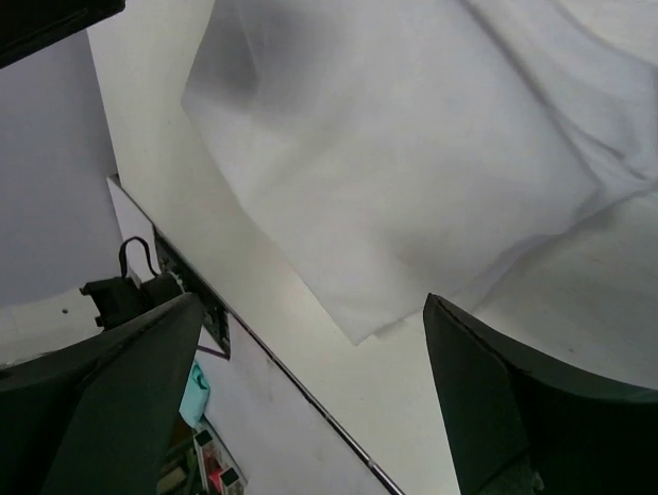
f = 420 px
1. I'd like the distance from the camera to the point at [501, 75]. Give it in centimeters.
~19.0 cm.
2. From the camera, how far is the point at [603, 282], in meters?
~0.187 m.
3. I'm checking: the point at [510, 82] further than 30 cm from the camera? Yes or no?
No.
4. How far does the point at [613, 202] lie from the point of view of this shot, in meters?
~0.173 m.
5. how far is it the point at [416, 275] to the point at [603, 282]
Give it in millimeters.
~110 mm.
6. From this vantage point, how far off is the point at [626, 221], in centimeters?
~17.2 cm.
